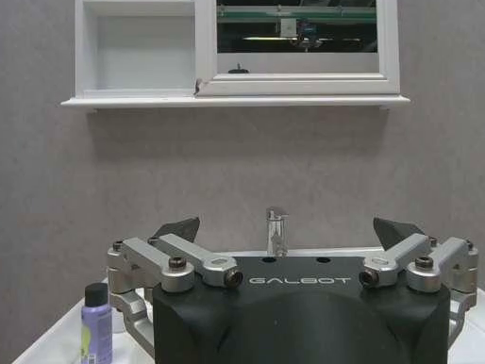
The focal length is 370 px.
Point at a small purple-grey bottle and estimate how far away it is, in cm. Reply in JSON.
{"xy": [96, 312], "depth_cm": 53.7}
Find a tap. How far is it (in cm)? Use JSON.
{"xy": [276, 215], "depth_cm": 84.1}
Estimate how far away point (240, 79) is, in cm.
82.4
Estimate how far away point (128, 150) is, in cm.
91.6
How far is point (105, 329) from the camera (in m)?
0.543
